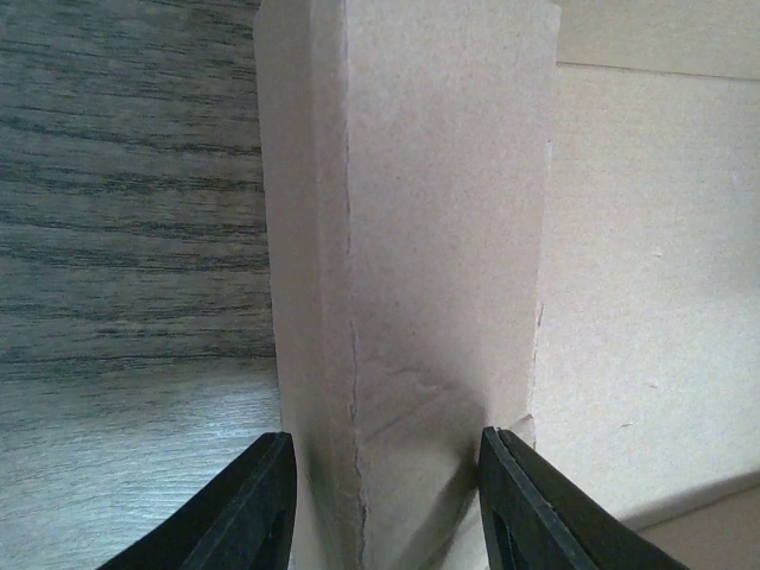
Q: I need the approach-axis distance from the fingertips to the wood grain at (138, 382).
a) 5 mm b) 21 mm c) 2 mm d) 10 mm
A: b
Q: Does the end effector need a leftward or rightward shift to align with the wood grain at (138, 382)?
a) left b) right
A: a
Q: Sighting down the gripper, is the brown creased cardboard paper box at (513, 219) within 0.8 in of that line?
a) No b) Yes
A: a
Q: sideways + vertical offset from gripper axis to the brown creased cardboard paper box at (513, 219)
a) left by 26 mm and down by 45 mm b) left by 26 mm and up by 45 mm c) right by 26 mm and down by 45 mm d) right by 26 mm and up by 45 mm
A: d
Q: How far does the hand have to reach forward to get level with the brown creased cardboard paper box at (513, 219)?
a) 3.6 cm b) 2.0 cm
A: b
